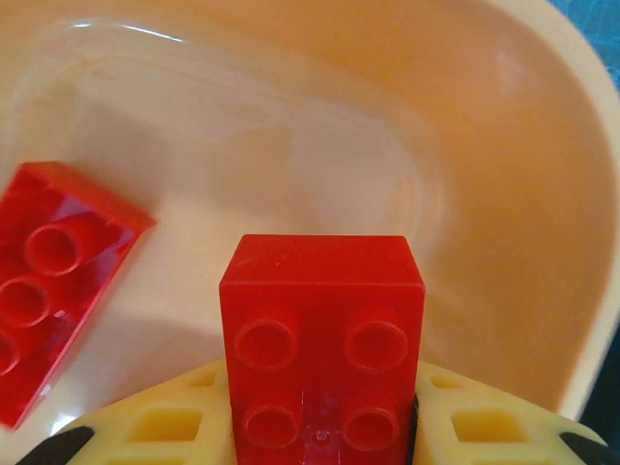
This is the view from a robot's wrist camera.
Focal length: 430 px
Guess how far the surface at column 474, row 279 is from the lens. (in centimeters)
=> 13.2 centimeters
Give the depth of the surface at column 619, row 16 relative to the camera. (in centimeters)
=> 13.8 centimeters
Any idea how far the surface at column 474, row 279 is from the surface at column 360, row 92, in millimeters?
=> 68 millimeters
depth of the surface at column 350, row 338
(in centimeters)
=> 6.4 centimeters
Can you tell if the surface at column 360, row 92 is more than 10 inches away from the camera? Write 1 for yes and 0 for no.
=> 0
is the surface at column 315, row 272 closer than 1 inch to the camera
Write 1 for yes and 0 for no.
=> 0
